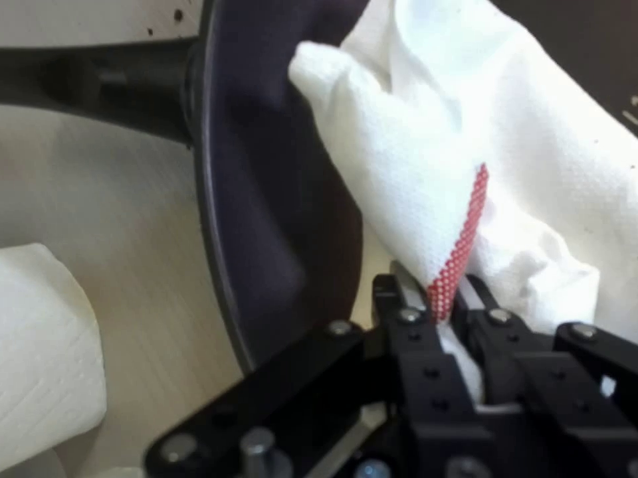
**Question:** Could you tell me how far apart the white towel at (546, 152) and the spot at (70, 156) really are?
**Answer:** 30.6 centimeters.

**Question:** Let me know the depth of the spot at (538, 34).
**Answer:** 15.7 centimeters.

**Question:** How far is the white towel at (546, 152) from me, looking through this camera?
**Answer:** 15.2 centimeters.

**Question:** Which one is closer up, the spot at (46, 223) or the spot at (530, 409)?
**Answer:** The spot at (530, 409).

**Question:** Which of the spot at (418, 226) or the spot at (70, 156) is the shorter distance from the camera?
**Answer:** The spot at (418, 226).

**Question:** Depth comparison between the spot at (511, 148) and the spot at (148, 309): which is farther?
**Answer:** The spot at (148, 309).

